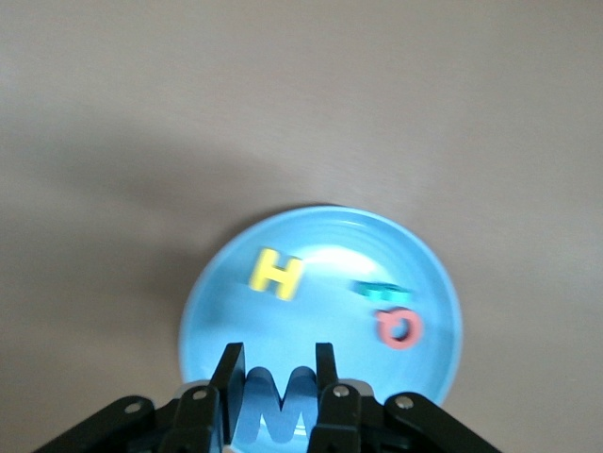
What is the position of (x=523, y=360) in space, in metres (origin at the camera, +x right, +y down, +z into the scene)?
(0.186, 0.111, 0.305)

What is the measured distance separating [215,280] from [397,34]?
0.215 metres

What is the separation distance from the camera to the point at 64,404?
0.851 feet

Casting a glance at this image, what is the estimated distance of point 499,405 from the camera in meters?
0.307

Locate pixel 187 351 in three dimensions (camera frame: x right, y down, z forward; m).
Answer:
(-0.078, 0.083, 0.244)

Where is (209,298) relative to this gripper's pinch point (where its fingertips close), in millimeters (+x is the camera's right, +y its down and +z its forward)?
(-53, -12, 83)

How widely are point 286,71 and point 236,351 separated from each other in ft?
0.624

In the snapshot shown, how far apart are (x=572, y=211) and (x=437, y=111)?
0.142m

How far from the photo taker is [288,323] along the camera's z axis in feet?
0.874

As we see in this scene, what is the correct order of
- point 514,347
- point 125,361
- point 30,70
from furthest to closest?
point 514,347, point 125,361, point 30,70

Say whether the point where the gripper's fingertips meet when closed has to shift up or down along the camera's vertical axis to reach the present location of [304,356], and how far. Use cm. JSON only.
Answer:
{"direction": "down", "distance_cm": 3.6}

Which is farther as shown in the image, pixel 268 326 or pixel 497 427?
pixel 497 427

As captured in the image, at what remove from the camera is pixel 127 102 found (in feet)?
0.792

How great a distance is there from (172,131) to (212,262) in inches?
3.72

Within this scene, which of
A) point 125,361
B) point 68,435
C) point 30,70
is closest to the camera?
point 68,435

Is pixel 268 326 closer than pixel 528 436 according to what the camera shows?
Yes

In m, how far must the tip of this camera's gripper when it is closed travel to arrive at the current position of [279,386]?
0.120

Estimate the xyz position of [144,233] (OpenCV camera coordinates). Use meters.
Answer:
(-0.111, 0.004, 0.253)

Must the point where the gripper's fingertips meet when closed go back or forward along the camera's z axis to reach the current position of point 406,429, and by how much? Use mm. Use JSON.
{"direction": "back", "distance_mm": 64}

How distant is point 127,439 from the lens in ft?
0.328

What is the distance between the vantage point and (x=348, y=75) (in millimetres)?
258

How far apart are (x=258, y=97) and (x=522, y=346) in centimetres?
29.1

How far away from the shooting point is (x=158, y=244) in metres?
0.255

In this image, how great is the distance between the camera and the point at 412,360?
27.8cm

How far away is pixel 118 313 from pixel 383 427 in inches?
8.51

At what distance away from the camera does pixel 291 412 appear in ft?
0.488
